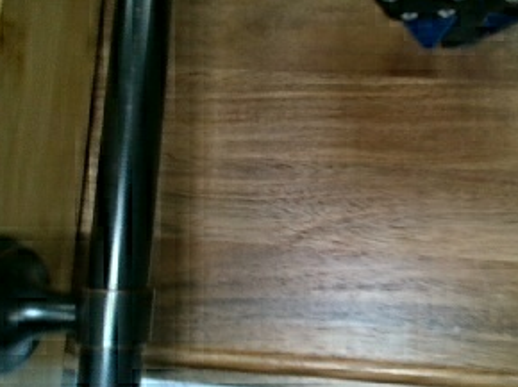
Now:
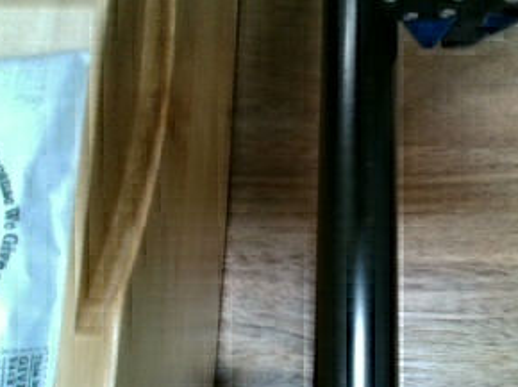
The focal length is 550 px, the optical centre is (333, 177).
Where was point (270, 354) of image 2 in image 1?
hidden
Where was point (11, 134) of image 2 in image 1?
out of view
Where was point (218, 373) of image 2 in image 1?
[76, 234]
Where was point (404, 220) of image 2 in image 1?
[219, 126]
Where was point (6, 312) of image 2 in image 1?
out of view
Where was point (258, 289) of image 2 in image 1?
hidden
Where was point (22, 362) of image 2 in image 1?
out of view
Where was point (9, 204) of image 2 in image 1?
out of view
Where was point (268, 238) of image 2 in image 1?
hidden
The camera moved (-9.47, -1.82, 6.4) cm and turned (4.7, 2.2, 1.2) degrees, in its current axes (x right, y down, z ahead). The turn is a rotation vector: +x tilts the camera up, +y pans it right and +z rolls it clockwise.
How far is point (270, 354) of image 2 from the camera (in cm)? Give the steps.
Same point in image 1: hidden, so can't triangulate
Depth: about 20.1 cm
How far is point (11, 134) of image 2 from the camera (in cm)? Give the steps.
Same point in image 1: out of view, so can't triangulate
Depth: about 17.6 cm
